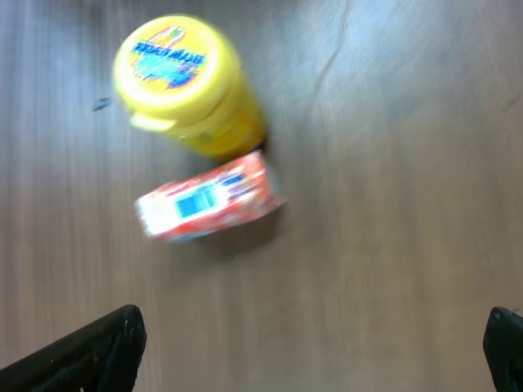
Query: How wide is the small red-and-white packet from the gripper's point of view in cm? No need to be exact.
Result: 3 cm
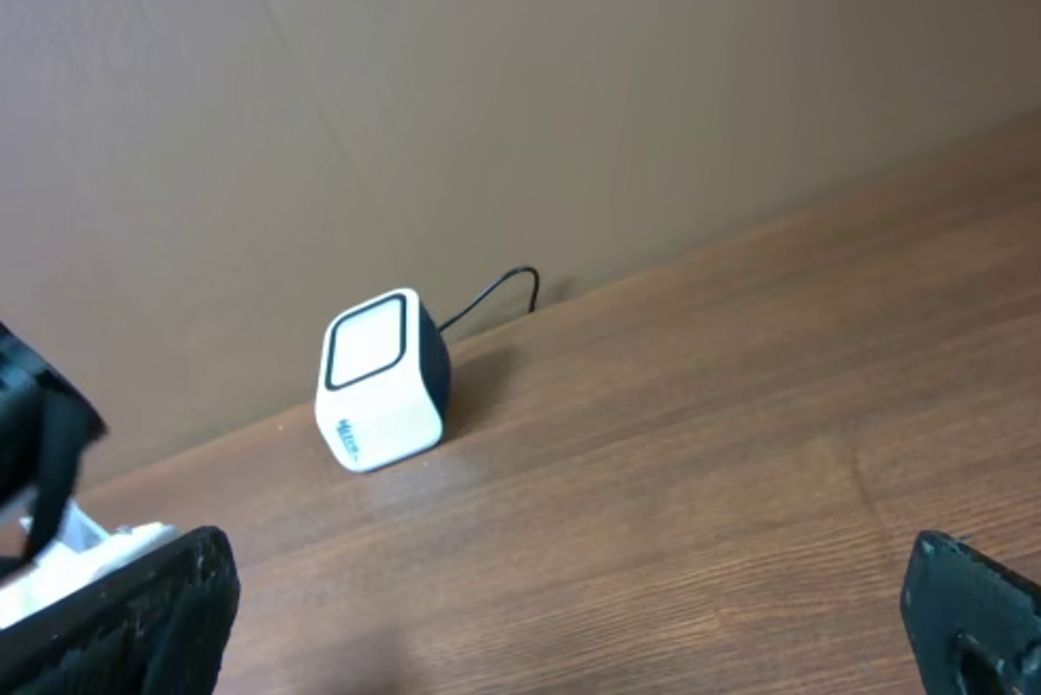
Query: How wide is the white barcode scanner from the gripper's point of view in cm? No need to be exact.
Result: 11 cm
